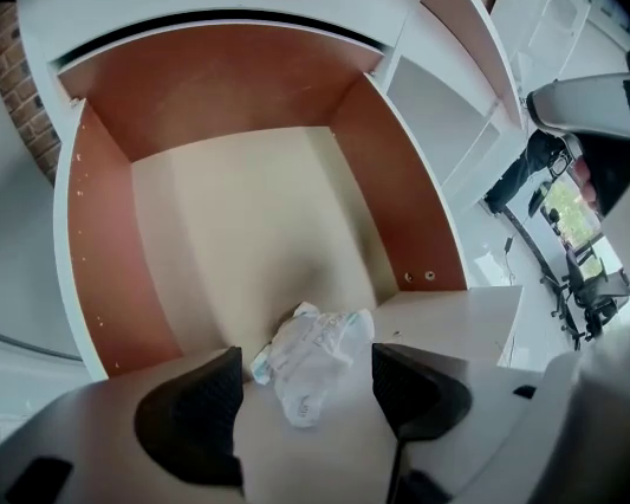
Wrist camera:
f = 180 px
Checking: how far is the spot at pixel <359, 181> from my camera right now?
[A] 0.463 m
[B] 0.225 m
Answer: B
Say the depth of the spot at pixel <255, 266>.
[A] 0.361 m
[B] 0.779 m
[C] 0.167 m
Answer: C
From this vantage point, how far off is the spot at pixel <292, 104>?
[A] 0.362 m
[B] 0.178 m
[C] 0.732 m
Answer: B
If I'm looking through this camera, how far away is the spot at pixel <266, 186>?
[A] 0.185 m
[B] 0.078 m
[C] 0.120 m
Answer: A
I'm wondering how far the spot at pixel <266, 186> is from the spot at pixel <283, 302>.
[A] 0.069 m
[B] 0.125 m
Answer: B
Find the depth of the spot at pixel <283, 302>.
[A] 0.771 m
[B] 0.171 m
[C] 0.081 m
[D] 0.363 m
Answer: B
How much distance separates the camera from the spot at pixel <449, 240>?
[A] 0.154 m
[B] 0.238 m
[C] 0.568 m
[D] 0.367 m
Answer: A
